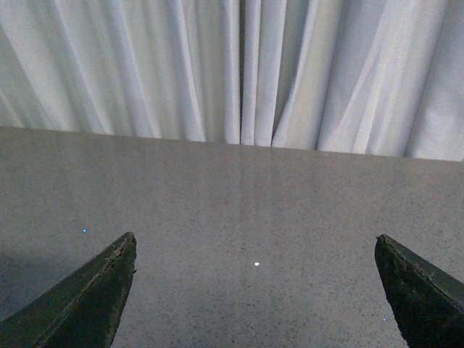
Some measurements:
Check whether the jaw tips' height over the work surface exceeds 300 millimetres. no
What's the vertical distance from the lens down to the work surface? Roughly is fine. approx. 304 millimetres
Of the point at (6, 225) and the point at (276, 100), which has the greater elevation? the point at (276, 100)
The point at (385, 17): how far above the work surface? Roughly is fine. approx. 268 millimetres
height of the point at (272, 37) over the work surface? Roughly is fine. approx. 236 millimetres
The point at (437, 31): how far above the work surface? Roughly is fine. approx. 241 millimetres
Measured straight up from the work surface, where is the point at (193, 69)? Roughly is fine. approx. 169 millimetres
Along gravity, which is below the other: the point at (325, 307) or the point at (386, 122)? the point at (325, 307)
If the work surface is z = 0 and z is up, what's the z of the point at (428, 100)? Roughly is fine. approx. 126 millimetres
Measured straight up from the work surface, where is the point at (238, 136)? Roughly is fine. approx. 16 millimetres
